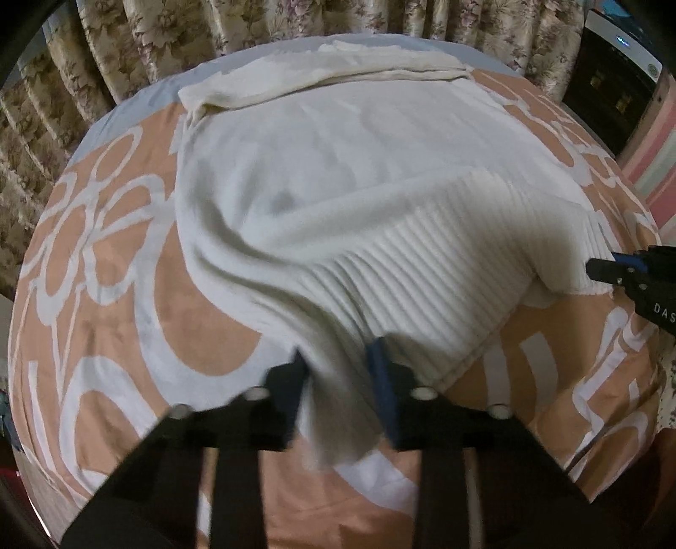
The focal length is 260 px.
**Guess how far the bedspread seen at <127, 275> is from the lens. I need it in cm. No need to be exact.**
15 centimetres

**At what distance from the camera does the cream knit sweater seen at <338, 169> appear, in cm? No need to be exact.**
18 centimetres

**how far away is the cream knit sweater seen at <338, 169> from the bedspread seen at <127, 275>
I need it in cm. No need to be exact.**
18 centimetres

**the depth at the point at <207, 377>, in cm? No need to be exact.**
12 centimetres

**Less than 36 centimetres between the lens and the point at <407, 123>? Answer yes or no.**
yes

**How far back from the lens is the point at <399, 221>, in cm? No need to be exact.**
14 centimetres

